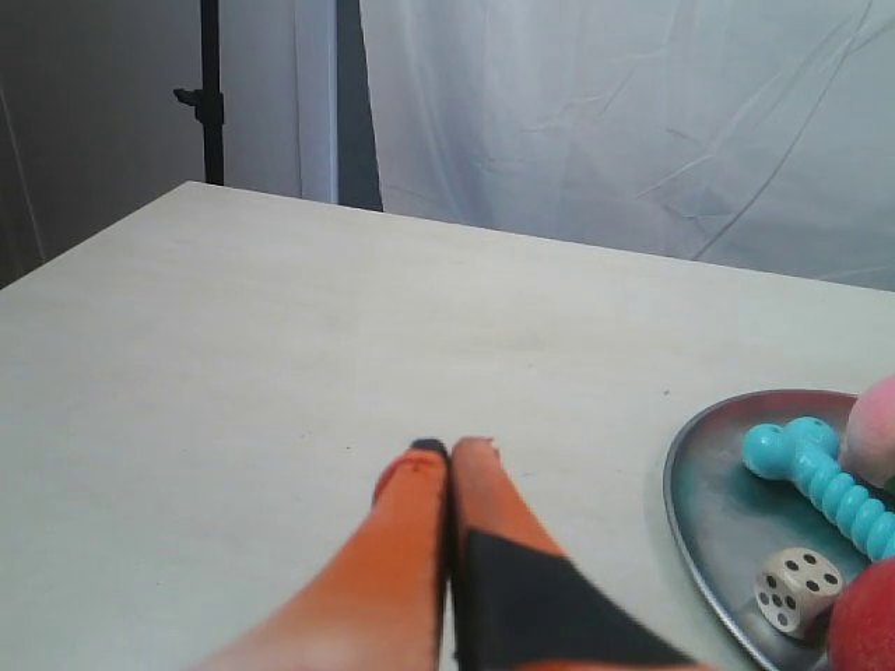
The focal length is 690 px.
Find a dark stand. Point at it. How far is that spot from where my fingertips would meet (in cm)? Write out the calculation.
Where the fingertips would meet: at (454, 488), depth ≈ 12.0 cm
Dark stand: at (211, 98), depth ≈ 84.2 cm
Ahead = object depth - fingertip depth = 84.2 - 12.0 = 72.2 cm
Right of the fingertips ≈ -28.5 cm
Down from the fingertips ≈ -28.2 cm
Straight-line distance = √(ahead² + right² + down²) = √(72.2² + (-28.5)² + (-28.2)²) = 82.6 cm
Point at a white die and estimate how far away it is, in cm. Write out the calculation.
Location: (797, 589)
Edge pixels: (768, 621), (820, 554)
Apparent size = √((820 - 768)² + (621 - 554)²) = 85 px
True size ≈ 4.0 cm
Distance = focal length · true size / apparent size = 690 · 4.0 / 85 = 32.5 cm
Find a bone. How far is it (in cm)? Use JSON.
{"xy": [825, 477], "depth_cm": 37.3}
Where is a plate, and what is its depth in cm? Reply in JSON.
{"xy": [706, 489], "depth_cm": 39.3}
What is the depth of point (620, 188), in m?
0.822
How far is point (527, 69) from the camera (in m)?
0.778
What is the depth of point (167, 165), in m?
1.208
